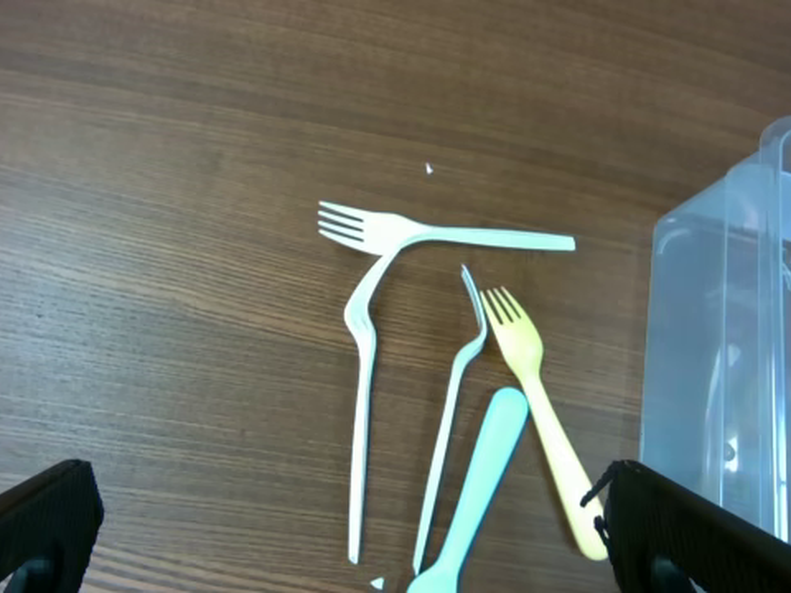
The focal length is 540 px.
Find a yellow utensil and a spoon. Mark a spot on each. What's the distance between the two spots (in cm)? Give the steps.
Yellow utensil: at (516, 335), depth ≈ 31.5 cm
Spoon: at (510, 410), depth ≈ 30.5 cm
Offset across the image ≈ 4.3 cm
Depth offset = 31.5 − 30.5 = 1.0 cm
Total distance = √(offset across the image² + depth offset²) = √(4.3² + 1.0²) = 4.4 cm
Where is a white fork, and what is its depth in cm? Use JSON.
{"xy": [378, 233], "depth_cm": 32.4}
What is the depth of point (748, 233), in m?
0.269
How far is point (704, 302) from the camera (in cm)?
31.1
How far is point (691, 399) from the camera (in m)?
0.317
